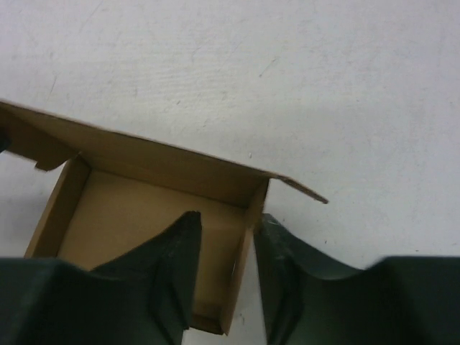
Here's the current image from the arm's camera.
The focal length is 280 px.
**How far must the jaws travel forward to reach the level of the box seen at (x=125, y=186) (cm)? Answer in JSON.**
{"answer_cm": 4.3}

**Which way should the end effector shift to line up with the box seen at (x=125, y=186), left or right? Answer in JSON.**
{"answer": "left"}

